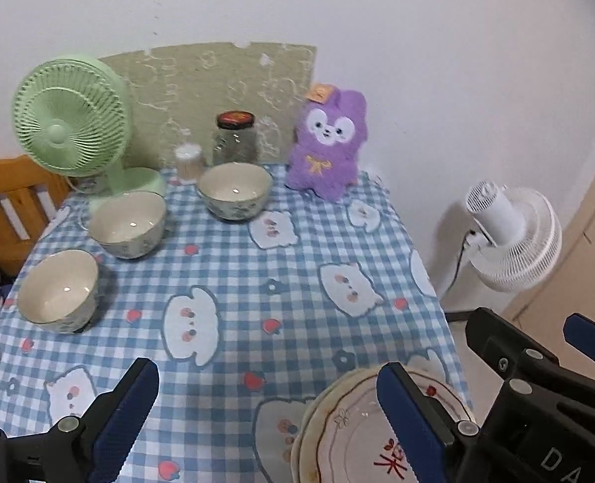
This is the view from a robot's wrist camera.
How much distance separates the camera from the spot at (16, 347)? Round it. 28 centimetres
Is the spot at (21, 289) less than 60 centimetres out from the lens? Yes
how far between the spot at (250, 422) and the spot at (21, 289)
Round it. 34 centimetres
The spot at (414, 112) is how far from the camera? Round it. 61 centimetres
